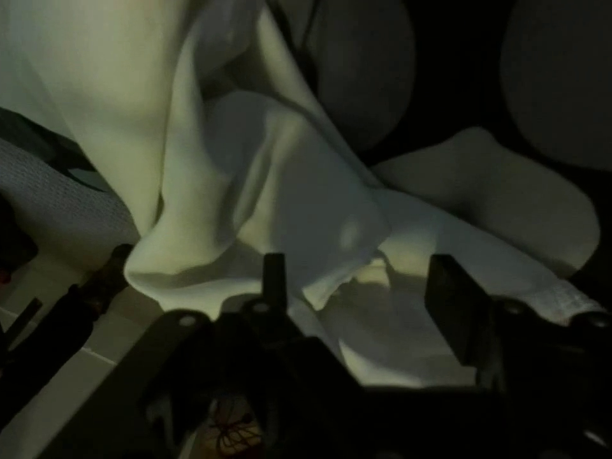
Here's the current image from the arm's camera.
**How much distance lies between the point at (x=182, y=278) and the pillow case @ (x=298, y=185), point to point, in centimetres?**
5.5

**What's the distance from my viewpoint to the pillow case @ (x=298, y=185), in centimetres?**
16.7

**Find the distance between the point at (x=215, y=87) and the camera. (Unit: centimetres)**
15.9

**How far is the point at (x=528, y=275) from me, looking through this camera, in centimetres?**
18.6

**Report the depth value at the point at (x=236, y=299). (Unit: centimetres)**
15.4

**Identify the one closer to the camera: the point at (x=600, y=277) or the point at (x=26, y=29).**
point at (x=26, y=29)

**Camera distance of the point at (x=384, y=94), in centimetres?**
16.0

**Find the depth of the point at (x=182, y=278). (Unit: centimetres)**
17.1

